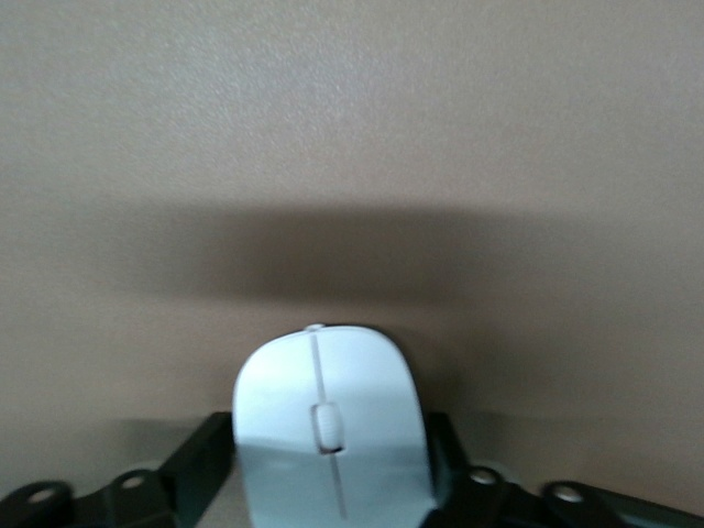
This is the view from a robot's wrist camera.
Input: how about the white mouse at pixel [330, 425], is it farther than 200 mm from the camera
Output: No.
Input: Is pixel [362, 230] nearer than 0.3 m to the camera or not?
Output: Yes.
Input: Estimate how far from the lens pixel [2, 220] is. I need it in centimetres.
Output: 12.6
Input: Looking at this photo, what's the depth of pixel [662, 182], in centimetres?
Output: 13.8
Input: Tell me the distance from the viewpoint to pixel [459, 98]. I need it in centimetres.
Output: 12.7
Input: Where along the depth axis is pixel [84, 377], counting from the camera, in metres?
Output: 0.140
